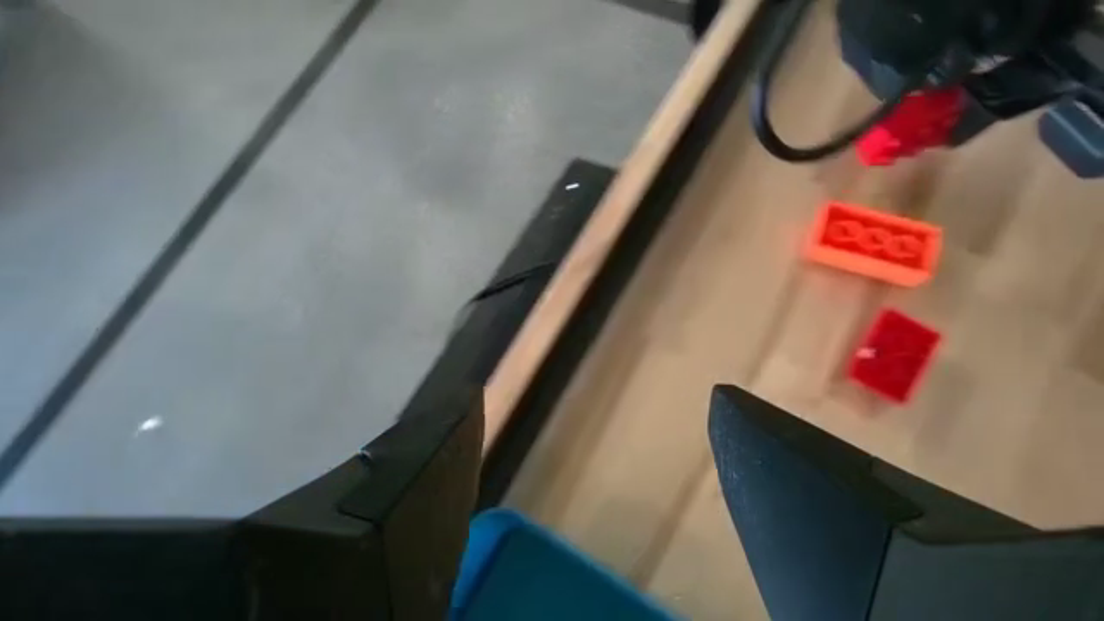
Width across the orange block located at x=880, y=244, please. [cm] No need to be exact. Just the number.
4
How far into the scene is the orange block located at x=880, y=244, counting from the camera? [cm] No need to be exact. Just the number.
33
